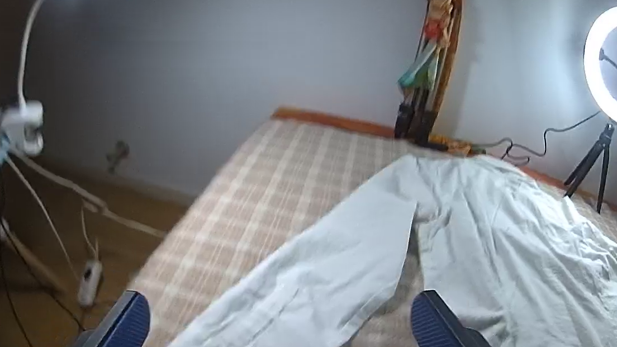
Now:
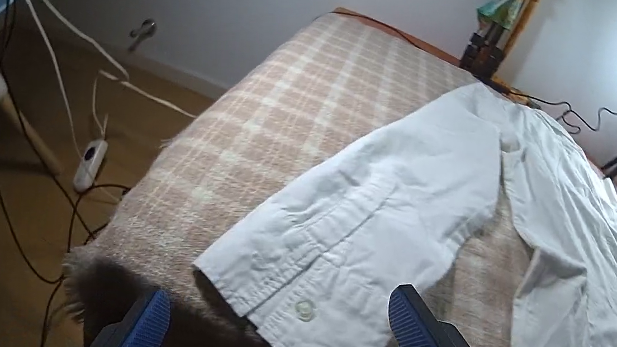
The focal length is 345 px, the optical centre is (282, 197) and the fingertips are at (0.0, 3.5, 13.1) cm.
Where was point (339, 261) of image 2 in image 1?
out of view
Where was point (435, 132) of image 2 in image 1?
[346, 228]
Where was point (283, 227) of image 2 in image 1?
[203, 339]
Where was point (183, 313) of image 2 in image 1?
out of view
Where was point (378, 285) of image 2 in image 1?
out of view
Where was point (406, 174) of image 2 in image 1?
[310, 277]
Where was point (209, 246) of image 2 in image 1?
out of view
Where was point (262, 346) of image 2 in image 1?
out of view
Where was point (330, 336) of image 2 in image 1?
out of view
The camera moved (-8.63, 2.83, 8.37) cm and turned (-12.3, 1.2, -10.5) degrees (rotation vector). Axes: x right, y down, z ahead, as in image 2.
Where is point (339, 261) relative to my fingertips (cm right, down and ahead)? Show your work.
Same point in image 1: out of view, so can't triangulate
Depth by eye ≈ 19.5 cm
Right of the camera = (x - centre x) * depth / focal length = (339 - 282) * 19.5 / 345 = 3.2 cm
Down from the camera = (y - centre y) * depth / focal length = (261 - 197) * 19.5 / 345 = 3.6 cm
From the fingertips = (right, down, depth) - fingertips = (3.2, 3.6, 19.5) - (0.0, 3.5, 13.1) = (3.2, 0.1, 6.4) cm
Between the fingers? no
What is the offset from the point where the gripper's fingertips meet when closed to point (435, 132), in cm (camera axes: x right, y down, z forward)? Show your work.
Same point in image 1: (346, 228)
Lens distortion: too large to triangulate
Depth by eye ≈ 32.2 cm
Right of the camera ≈ 15.6 cm
Down from the camera ≈ -6.6 cm
From the fingertips = (right, down, depth) - fingertips = (15.6, -6.6, 32.2) - (0.0, 3.5, 13.1) = (15.6, -10.1, 19.1) cm
Between the fingers? no
